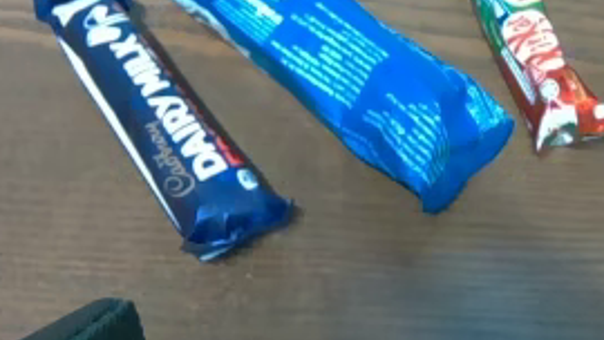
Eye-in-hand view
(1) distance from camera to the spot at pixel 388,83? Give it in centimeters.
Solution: 25.9 cm
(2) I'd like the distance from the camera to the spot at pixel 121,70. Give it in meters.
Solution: 0.282 m
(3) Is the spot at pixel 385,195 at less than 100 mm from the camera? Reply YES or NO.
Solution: NO
